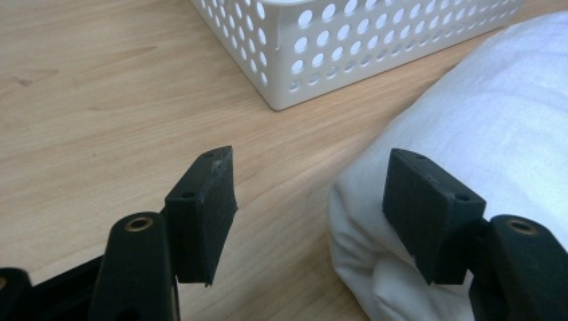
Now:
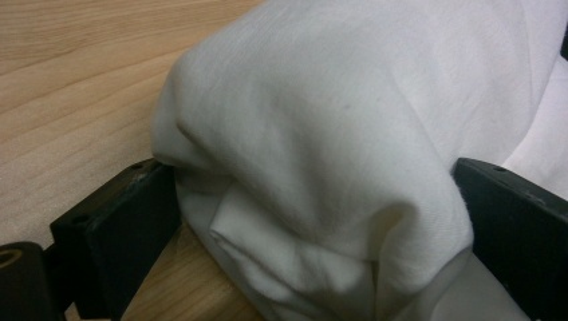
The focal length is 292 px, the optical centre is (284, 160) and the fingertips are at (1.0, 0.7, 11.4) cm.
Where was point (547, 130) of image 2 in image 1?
out of view
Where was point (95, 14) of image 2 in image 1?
[263, 146]
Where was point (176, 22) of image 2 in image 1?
[310, 143]
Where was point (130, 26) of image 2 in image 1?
[283, 151]
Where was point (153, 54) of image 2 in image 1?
[301, 169]
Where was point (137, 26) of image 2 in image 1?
[287, 150]
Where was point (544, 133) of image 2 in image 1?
out of view
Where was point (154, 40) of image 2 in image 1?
[300, 159]
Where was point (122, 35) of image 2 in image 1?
[280, 158]
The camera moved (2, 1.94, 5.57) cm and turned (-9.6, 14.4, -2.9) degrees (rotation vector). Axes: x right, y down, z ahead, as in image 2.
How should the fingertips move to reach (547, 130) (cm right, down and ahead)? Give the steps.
Same point in image 1: out of view, so can't triangulate
Estimated depth ≈ 12.2 cm
Right of the camera = (x - centre x) · depth / focal length = (547 - 284) · 12.2 / 292 = 11.0 cm
Down from the camera = (y - centre y) · depth / focal length = (130 - 160) · 12.2 / 292 = -1.3 cm
Offset = (right, down, depth) - fingertips = (11.0, -1.3, 12.2) - (1.0, 0.7, 11.4) = (10.0, -2.0, 0.8) cm
Between the fingers? no
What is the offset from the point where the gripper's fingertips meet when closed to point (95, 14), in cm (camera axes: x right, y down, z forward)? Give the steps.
Same point in image 1: (263, 146)
Lens distortion: small
Without the rotation = (263, 146) rotated by (9.6, -14.4, 2.9) degrees = (187, 91)
Shift in x = 187 - 95 = 92 px
Pixels from centre = 187 - 284 = -97 px
Depth = (focal length · move right - pixels from centre · move ahead) / shift = (292 · 2 - (-97) · 5.57) / 92 = (584 - (-540.29)) / 92 = 1124.29 / 92 = 12.2 cm
Right of the camera = (x - centre x) · depth / focal length = (95 - 284) · 12.2 / 292 = -7.9 cm
Down from the camera = (y - centre y) · depth / focal length = (14 - 160) · 12.2 / 292 = -6.1 cm
Offset = (right, down, depth) - fingertips = (-7.9, -6.1, 12.2) - (1.0, 0.7, 11.4) = (-8.9, -6.8, 0.8) cm
Between the fingers? no
